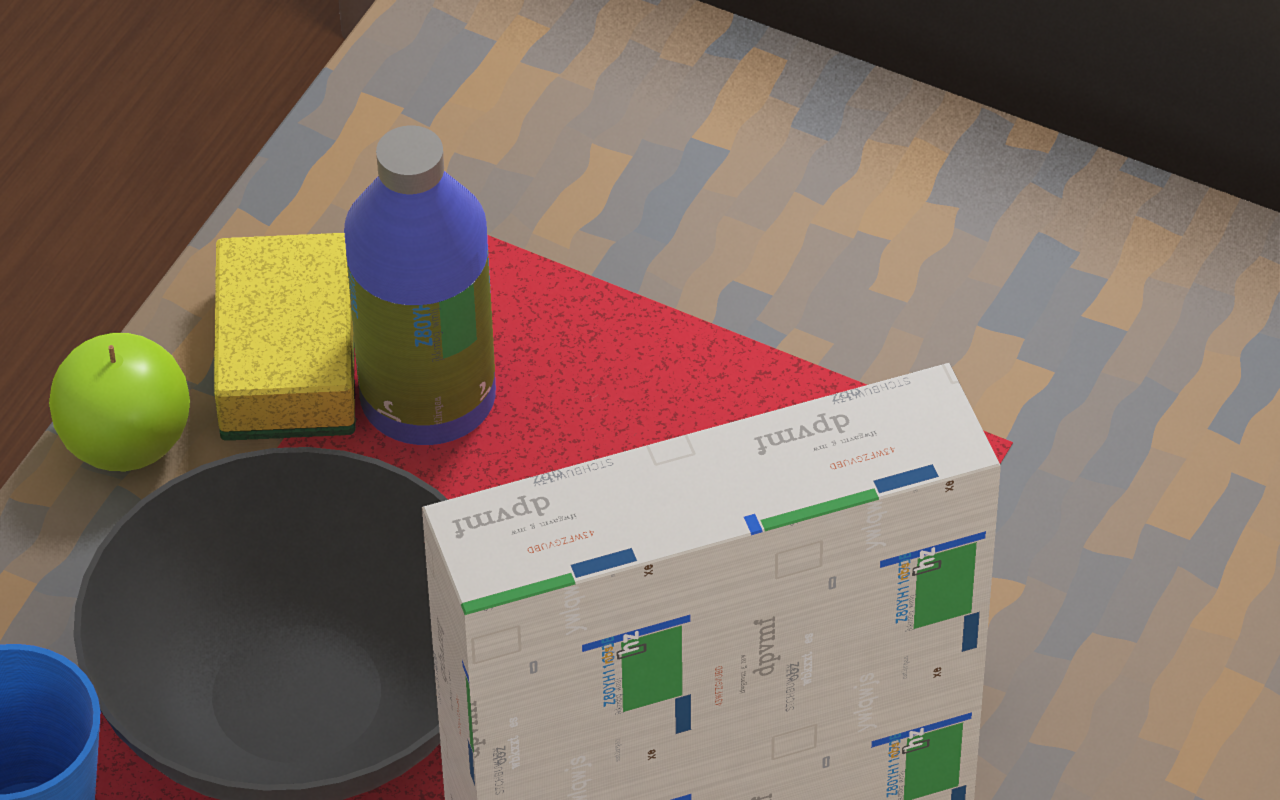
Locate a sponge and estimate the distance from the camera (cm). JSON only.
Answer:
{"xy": [283, 337], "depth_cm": 216.6}

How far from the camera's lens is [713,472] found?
1.797 meters

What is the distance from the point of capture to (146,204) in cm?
310.8

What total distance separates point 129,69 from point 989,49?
3.189ft

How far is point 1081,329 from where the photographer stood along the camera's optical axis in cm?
221.2

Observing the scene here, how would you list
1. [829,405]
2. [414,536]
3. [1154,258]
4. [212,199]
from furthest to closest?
[212,199], [1154,258], [414,536], [829,405]

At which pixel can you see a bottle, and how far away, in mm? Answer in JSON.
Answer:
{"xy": [420, 295], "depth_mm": 2086}

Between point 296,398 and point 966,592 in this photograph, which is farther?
point 296,398

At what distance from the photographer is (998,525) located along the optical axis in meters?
2.137

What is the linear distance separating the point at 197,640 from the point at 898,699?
14.28 inches

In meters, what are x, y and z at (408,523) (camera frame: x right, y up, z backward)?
(-0.105, -0.056, -2.088)

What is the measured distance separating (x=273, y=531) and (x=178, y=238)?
1.008 metres

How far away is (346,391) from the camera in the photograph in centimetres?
214.8

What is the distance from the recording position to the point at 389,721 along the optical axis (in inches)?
81.21

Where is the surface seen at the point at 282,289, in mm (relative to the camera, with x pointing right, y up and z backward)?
(-170, 53, -2185)

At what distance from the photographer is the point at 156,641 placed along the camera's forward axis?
2.077m

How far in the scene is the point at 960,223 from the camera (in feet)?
7.401

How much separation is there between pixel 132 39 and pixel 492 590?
151.0cm

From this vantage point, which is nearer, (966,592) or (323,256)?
(966,592)
